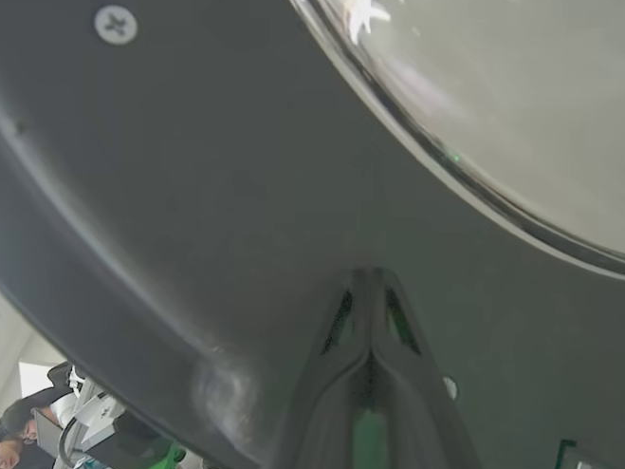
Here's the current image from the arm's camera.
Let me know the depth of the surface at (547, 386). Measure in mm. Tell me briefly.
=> Close to 102 mm.
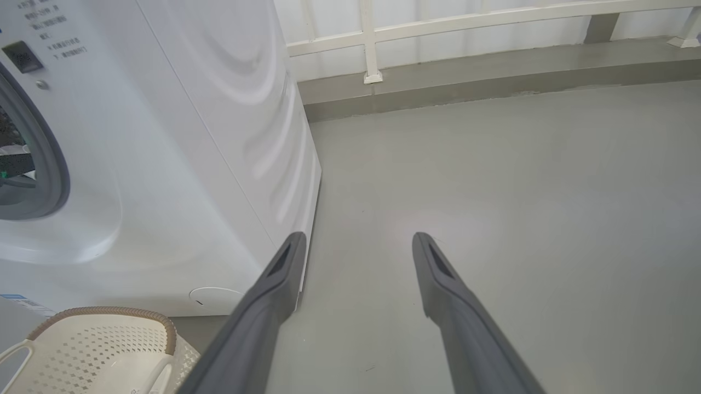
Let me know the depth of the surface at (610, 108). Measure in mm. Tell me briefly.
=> Close to 831 mm.
